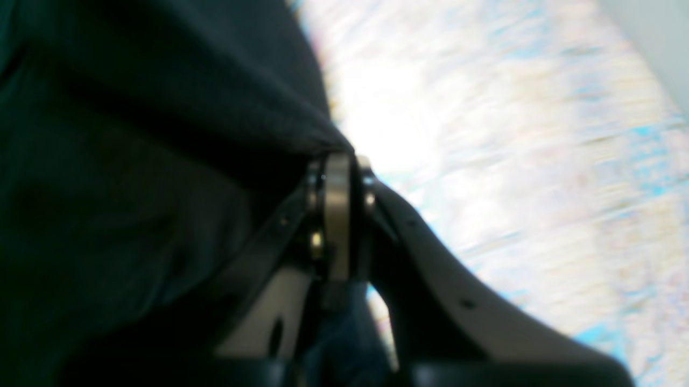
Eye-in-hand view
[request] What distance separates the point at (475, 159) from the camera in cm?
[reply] Relative to the camera, the point at (475, 159) sits at a depth of 26.6cm.
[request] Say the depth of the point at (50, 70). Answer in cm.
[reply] The point at (50, 70) is at a depth of 15.9cm.
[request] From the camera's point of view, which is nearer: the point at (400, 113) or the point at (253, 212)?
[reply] Comparing the point at (400, 113) and the point at (253, 212), the smaller distance from the camera belongs to the point at (253, 212).
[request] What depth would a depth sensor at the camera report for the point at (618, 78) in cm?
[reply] The estimated depth of the point at (618, 78) from the camera is 36.9cm.
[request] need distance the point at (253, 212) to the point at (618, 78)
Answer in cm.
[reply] Taking depth into account, the point at (253, 212) and the point at (618, 78) are 47.3cm apart.
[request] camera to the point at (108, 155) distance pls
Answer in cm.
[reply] From the viewpoint of this photo, the point at (108, 155) is 16.7cm away.
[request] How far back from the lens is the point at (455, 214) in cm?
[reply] The depth at the point at (455, 214) is 24.8cm.
